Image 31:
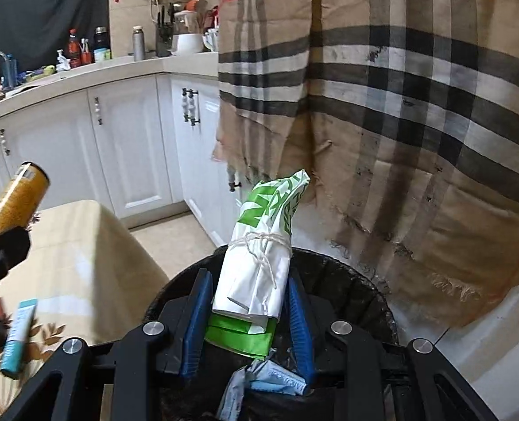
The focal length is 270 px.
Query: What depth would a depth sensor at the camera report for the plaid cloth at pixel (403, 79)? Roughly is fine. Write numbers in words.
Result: seven inches
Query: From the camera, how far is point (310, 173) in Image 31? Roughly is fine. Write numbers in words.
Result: fourteen inches
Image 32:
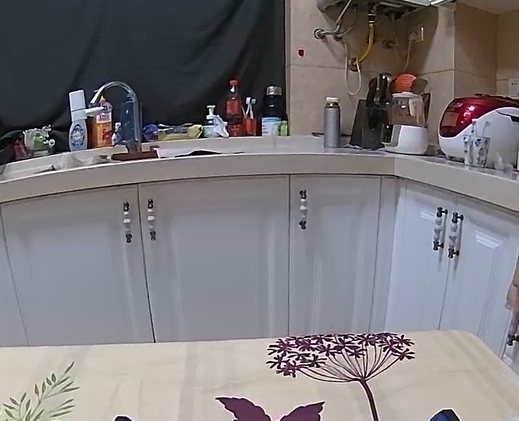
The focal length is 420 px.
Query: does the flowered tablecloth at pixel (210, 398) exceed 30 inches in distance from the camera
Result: nope
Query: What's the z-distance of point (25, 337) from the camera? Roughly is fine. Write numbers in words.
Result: forty-five inches
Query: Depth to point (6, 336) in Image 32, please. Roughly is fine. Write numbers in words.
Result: forty-five inches
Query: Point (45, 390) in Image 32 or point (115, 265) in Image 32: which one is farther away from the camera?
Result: point (115, 265) in Image 32
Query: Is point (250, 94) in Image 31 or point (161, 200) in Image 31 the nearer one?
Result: point (250, 94) in Image 31
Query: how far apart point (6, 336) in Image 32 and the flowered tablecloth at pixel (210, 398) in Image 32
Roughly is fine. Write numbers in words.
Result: forty-four inches
